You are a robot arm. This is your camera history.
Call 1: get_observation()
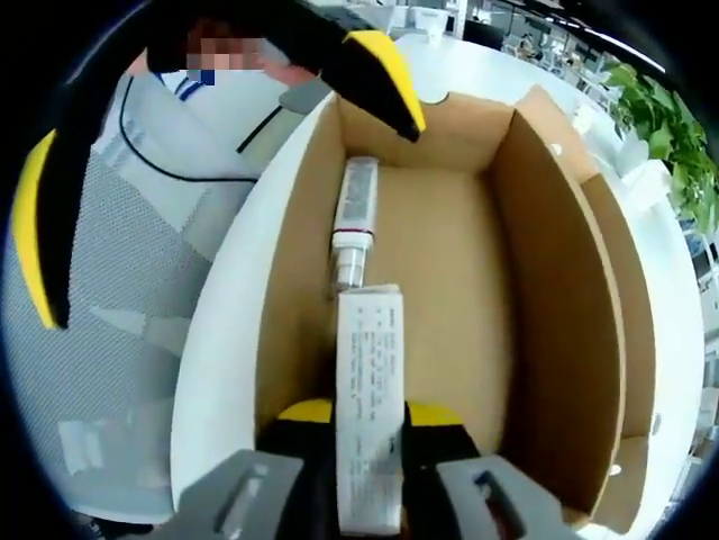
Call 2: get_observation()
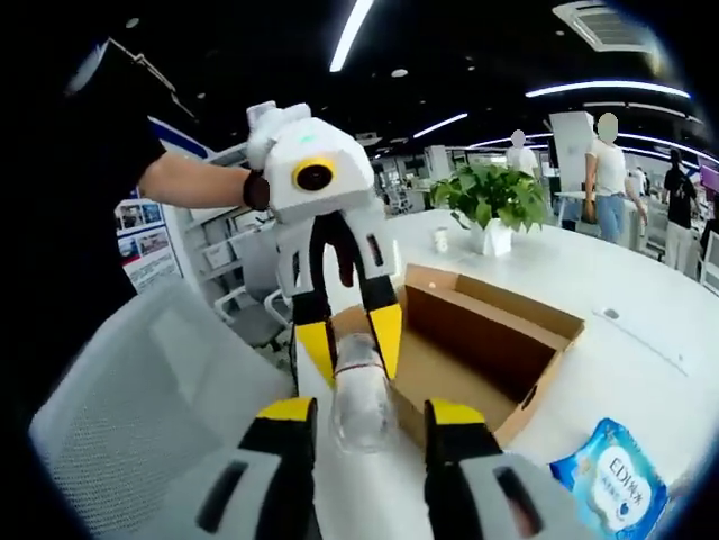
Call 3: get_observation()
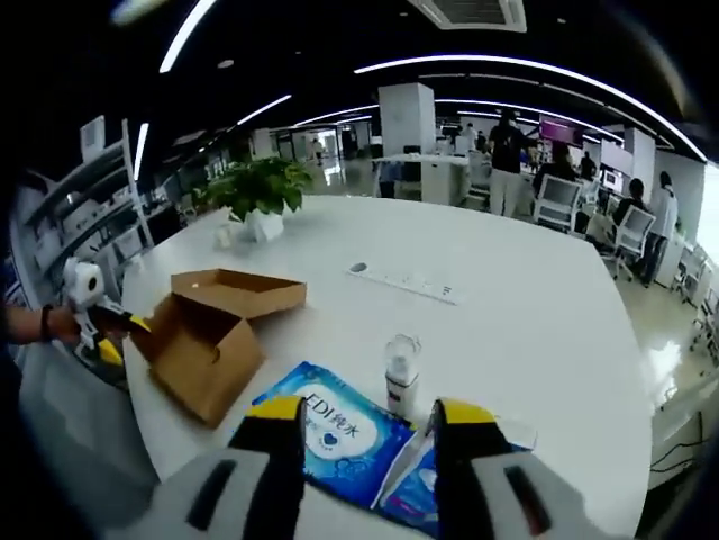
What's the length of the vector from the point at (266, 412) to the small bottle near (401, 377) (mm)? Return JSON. {"answer_mm": 151}
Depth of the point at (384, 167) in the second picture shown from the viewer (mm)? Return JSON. {"answer_mm": 5575}
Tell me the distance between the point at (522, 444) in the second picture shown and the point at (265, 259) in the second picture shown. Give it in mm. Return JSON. {"answer_mm": 1612}
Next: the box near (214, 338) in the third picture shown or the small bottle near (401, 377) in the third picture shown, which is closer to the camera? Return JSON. {"answer": "small bottle"}
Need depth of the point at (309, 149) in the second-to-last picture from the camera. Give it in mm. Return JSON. {"answer_mm": 124}
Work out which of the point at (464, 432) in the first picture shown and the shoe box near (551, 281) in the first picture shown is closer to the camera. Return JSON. {"answer": "point at (464, 432) in the first picture shown"}
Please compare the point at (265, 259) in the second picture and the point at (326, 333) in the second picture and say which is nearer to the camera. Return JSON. {"answer": "point at (326, 333) in the second picture"}
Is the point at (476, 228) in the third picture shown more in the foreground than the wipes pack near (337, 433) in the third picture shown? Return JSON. {"answer": false}
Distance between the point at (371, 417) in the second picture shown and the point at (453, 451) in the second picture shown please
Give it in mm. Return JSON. {"answer_mm": 38}
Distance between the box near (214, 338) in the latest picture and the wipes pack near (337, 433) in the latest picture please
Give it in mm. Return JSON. {"answer_mm": 336}
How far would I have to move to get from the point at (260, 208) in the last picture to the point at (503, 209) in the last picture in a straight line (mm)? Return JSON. {"answer_mm": 2645}
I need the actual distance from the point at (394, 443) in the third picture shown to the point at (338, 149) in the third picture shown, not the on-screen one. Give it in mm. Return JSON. {"answer_mm": 6697}
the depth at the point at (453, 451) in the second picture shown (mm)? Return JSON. {"answer_mm": 65}
